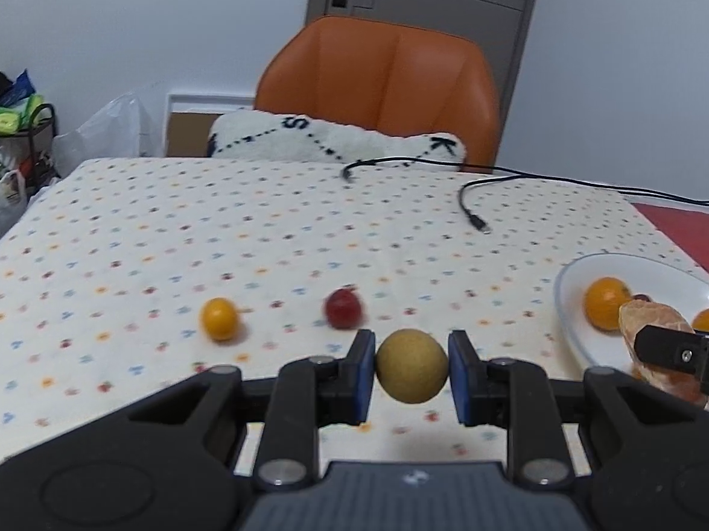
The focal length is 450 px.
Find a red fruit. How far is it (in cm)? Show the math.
Position in the image: (344, 309)
Edge pixels: (343, 288), (343, 328)
Span in the image = 328 - 288 = 40 px
Actual span ~ 2.5 cm
Depth = focal length * actual span / span in the image = 450 * 2.5 / 40 = 28.1 cm
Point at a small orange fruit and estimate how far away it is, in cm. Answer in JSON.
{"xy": [605, 295], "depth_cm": 30.0}
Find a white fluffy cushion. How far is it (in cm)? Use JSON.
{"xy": [253, 135], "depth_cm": 75.5}
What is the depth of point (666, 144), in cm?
105.9
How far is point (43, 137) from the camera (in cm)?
123.0
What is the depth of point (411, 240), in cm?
38.9
